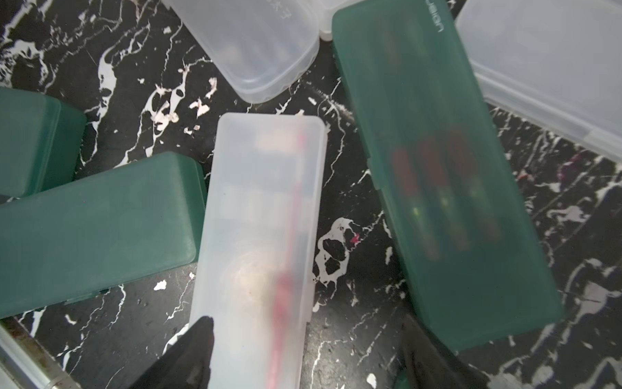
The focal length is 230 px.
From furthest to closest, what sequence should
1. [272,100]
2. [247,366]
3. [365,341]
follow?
[272,100]
[365,341]
[247,366]

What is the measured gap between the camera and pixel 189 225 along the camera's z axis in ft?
0.458

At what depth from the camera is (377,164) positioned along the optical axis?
14.2cm

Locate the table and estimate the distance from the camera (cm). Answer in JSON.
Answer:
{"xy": [76, 59], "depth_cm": 18.5}

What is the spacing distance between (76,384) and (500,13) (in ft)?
1.252

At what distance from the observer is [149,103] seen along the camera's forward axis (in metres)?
0.177

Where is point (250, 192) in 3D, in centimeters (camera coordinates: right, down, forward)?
(-3.6, -0.1, 13.8)

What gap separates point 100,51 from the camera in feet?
0.604

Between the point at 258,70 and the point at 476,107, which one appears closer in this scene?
the point at 476,107

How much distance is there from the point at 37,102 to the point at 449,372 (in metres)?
0.268

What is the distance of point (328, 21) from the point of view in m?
0.157

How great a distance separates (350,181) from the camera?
0.529 ft

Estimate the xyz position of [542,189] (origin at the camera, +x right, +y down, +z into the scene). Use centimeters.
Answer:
(15.1, -0.3, 15.3)

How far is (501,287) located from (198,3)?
0.868 feet

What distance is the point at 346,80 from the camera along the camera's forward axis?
0.149 m

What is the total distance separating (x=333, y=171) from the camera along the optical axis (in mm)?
163

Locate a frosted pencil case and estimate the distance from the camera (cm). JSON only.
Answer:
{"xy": [259, 220], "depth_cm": 13.5}

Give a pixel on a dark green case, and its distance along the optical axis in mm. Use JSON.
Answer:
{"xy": [446, 165], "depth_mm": 138}

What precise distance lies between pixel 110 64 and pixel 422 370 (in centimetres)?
27.1

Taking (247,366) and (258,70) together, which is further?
(258,70)
